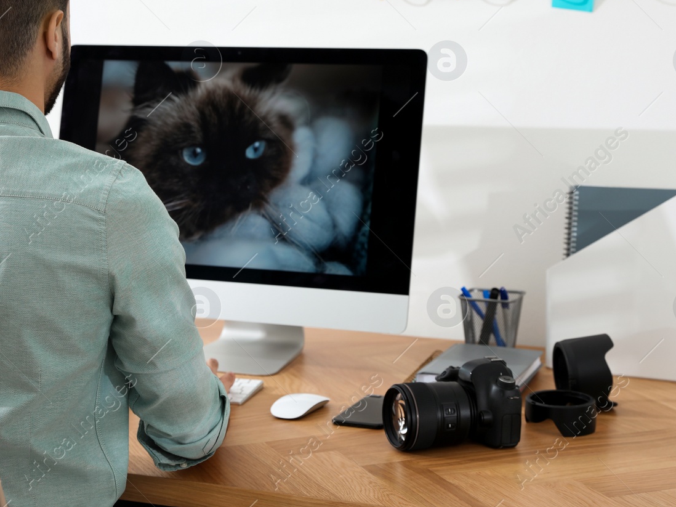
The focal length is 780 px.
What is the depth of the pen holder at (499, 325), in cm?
136.8
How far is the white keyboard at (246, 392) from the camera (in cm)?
116.0
